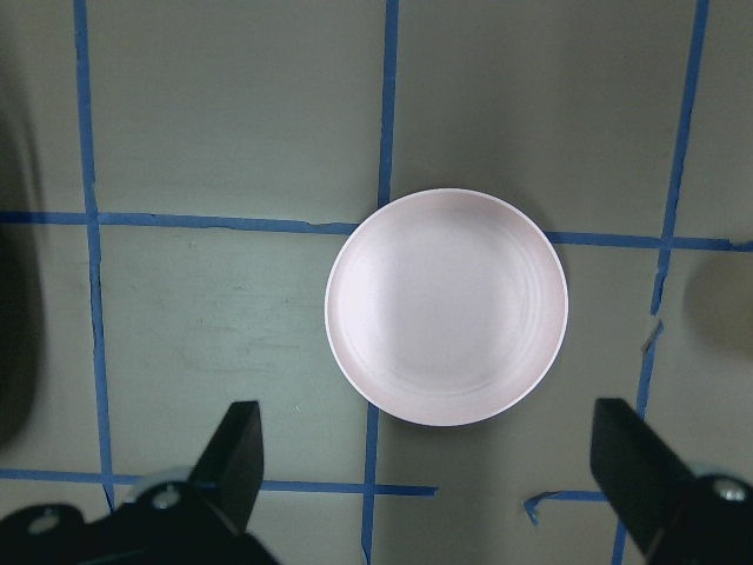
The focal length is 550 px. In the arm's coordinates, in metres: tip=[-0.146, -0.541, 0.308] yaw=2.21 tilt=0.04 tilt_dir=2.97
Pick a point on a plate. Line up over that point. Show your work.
Plate: at (445, 300)
Spot straight below the gripper: (396, 263)
Offset right in the picture ≈ 0.040 m
Offset up in the picture ≈ -0.033 m
Picture right, in the arm's axes = (cos(yaw), sin(yaw)) = (cos(2.21), sin(2.21)) = (-0.597, 0.803)
Picture up, in the arm's axes = (-sin(yaw), cos(yaw)) = (-0.803, -0.597)
Move = offset right × picture right + offset up × picture up = 0.040 × (-0.597, 0.803) + (-0.033) × (-0.803, -0.597) = (0.003, 0.052) m
Goal = tip + move = (-0.146, -0.541) + (0.003, 0.052) = (-0.143, -0.489) m
Length of the move = √(0.003² + 0.052²) = 0.052 m
Lined up before moving (within 0.02 m)? 0.052 ≥ 0.02, so no
